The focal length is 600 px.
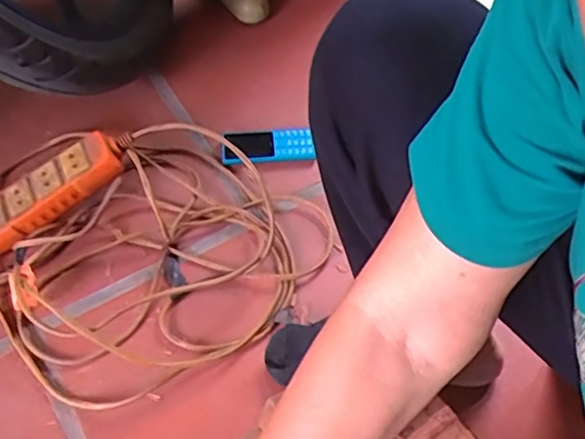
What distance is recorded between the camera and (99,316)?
0.70m

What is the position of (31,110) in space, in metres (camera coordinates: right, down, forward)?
(-0.335, -0.140, 0.792)

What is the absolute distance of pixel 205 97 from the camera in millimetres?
914

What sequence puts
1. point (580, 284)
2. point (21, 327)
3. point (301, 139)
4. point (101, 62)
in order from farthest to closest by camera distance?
point (301, 139)
point (101, 62)
point (21, 327)
point (580, 284)

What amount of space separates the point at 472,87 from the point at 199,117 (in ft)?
2.28

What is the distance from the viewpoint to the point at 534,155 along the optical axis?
0.26 m

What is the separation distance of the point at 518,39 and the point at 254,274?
19.53 inches

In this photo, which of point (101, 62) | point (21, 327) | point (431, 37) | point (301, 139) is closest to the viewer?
point (431, 37)

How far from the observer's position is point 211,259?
2.426 ft

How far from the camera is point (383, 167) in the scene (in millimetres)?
357

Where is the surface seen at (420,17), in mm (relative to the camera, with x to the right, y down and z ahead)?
(71, -112, 334)

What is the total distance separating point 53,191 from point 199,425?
0.999 feet

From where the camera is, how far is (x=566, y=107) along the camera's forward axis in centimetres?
23.9

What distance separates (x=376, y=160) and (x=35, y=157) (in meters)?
0.59

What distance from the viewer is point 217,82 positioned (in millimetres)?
925

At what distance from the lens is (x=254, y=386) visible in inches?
25.63

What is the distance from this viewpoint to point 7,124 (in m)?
0.81

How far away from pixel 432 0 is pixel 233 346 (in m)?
0.44

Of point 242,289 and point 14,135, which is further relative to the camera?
point 14,135

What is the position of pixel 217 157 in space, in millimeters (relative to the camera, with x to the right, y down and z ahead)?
(-102, -85, 831)

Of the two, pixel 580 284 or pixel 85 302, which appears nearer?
pixel 580 284

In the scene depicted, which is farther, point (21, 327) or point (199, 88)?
point (199, 88)
